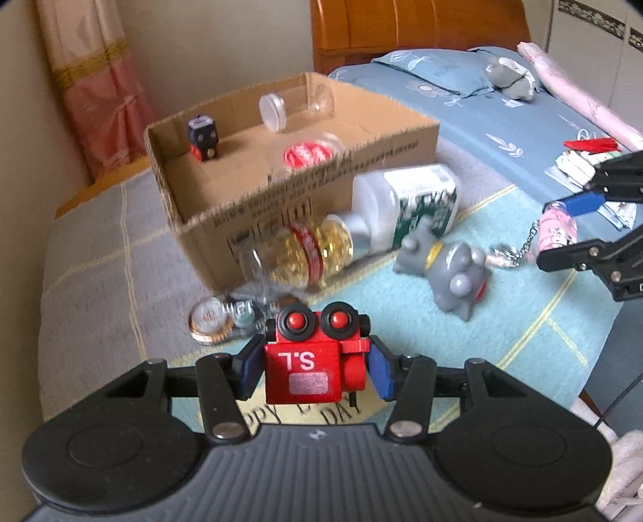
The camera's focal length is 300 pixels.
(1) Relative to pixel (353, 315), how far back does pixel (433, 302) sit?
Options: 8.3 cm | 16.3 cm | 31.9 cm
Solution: 8.3 cm
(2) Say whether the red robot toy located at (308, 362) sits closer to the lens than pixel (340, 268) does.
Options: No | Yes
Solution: Yes
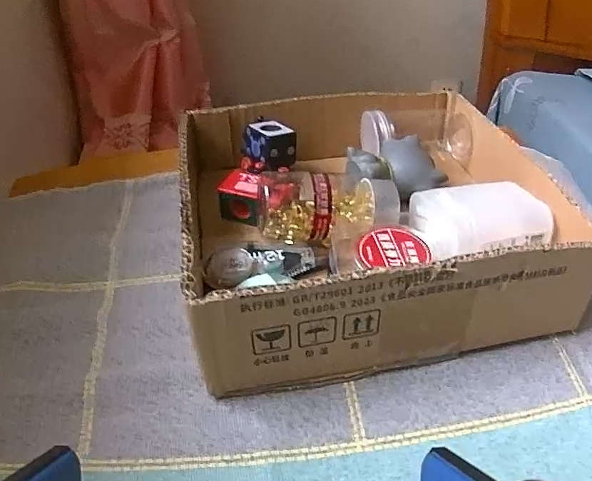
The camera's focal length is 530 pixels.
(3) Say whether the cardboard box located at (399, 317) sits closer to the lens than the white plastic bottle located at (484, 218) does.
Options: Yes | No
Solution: Yes
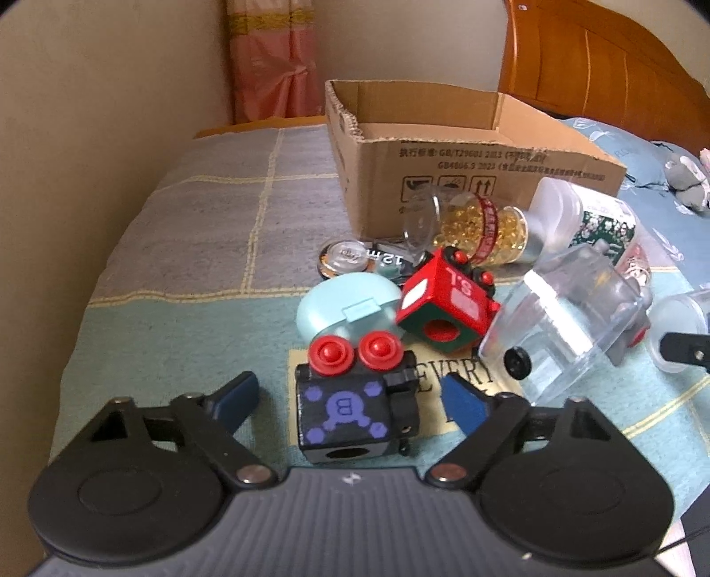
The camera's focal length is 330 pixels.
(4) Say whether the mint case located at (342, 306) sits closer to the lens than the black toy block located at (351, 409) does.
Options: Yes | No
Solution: No
